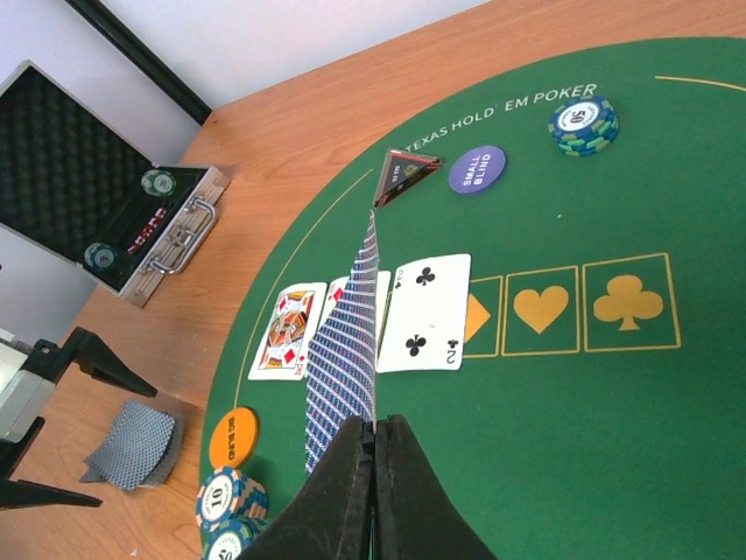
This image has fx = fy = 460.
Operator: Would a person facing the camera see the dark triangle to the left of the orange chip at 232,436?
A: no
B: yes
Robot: B
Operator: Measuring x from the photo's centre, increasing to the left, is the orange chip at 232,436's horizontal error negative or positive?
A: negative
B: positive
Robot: B
